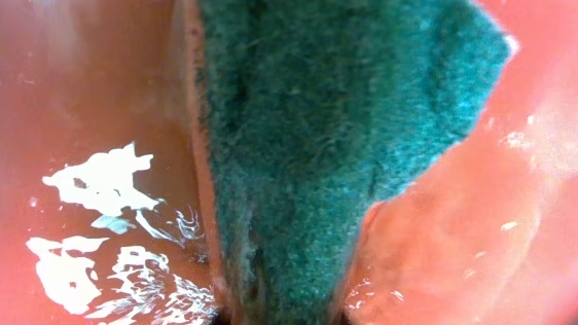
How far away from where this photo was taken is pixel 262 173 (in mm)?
73

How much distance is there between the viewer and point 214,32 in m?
0.066

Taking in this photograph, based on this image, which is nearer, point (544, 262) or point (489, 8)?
point (489, 8)

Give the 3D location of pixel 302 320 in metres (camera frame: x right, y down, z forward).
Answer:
(0.003, 0.034, 0.071)

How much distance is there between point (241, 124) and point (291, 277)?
0.035 metres

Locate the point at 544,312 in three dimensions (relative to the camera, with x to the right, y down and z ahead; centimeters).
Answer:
(7.3, 4.3, 9.5)

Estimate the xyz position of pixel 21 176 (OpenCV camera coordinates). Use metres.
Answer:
(-0.061, 0.003, 0.074)

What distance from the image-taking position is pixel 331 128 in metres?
0.071

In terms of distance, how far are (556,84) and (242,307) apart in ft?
0.271

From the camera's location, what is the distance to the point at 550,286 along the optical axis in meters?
0.092

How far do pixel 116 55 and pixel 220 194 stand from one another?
0.036 meters

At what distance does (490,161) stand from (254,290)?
0.205 feet

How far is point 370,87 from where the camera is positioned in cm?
7.0

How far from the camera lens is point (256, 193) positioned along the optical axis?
2.90 inches

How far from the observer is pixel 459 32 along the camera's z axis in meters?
0.068

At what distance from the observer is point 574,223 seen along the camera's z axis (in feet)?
0.277

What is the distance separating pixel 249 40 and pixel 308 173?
0.098 ft

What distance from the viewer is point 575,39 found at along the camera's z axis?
70mm

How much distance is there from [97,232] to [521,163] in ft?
0.341
